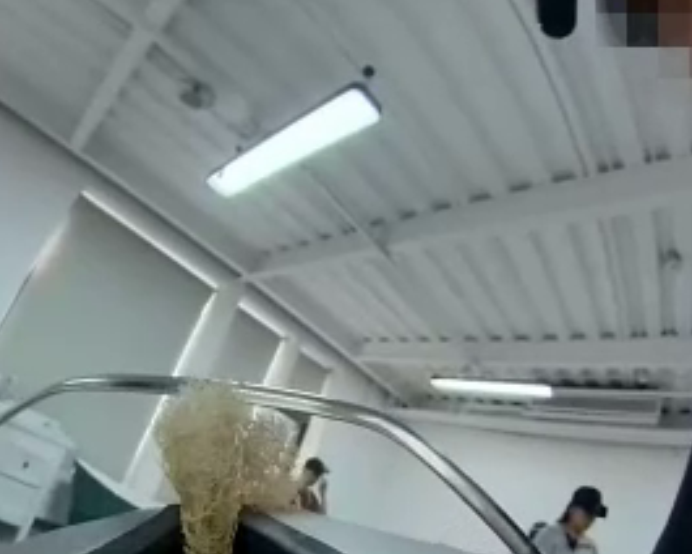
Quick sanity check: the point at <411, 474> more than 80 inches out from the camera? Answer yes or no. Yes
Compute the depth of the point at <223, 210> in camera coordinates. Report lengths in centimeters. 317.6 centimeters
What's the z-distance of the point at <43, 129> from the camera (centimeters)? 227.4 centimeters
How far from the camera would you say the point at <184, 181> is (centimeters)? 294.2 centimeters
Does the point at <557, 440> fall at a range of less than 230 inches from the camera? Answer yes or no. Yes
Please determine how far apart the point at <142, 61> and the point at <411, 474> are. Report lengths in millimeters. 5087 millimeters
